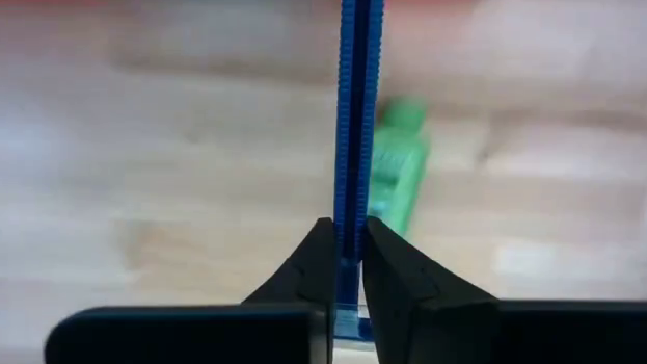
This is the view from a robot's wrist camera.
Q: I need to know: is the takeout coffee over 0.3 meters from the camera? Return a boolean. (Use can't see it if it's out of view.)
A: can't see it
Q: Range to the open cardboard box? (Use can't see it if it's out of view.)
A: can't see it
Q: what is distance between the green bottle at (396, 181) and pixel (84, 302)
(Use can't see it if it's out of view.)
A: ~0.199 meters.
